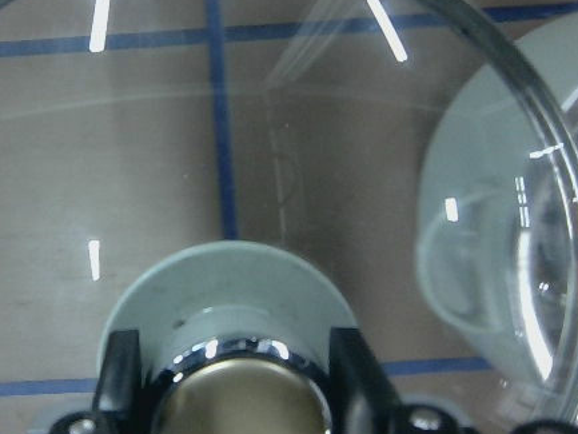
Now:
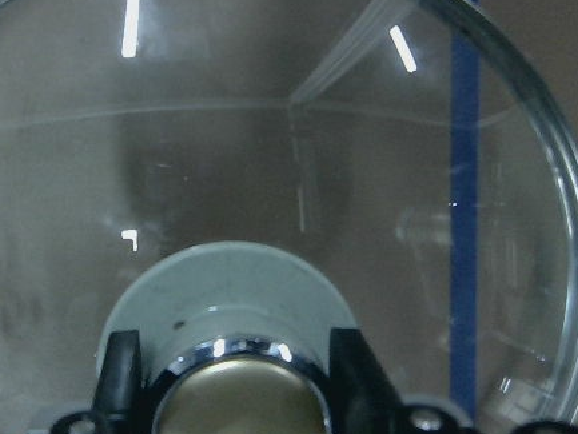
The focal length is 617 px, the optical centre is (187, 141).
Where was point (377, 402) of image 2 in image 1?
on the gripper
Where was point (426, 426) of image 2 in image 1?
on the gripper
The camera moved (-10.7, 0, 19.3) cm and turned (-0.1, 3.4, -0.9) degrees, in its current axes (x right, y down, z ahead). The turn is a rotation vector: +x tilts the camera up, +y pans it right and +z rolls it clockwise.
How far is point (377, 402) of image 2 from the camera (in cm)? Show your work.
Same point in image 1: it moves with the camera, so can't triangulate
Estimated depth ≈ 12.0 cm
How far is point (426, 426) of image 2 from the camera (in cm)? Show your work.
Same point in image 1: it moves with the camera, so can't triangulate
Estimated depth ≈ 10.8 cm
